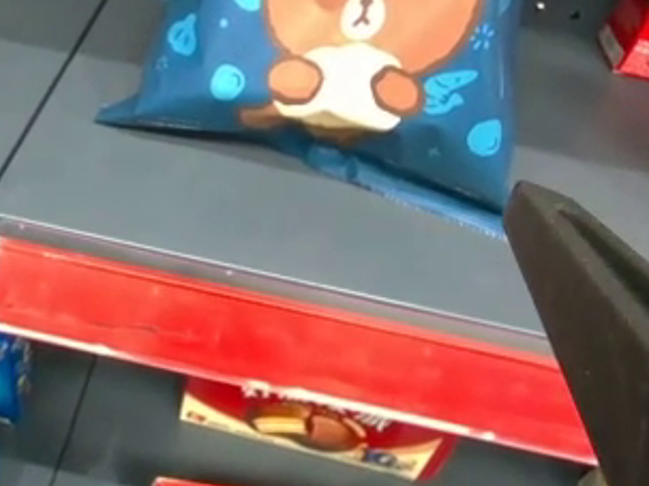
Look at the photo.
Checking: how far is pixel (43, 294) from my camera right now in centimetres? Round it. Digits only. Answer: 28
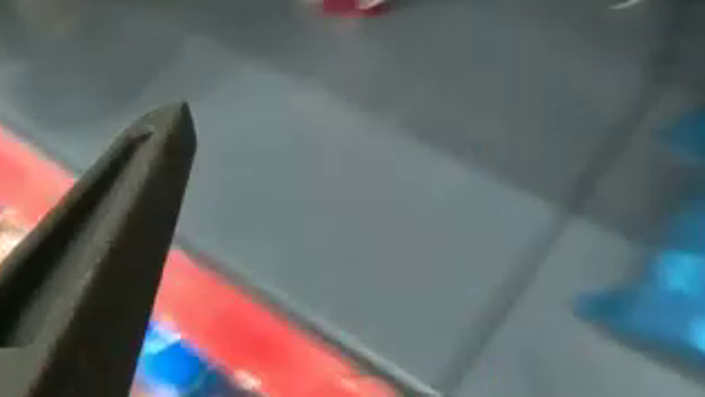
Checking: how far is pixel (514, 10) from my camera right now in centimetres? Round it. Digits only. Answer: 50
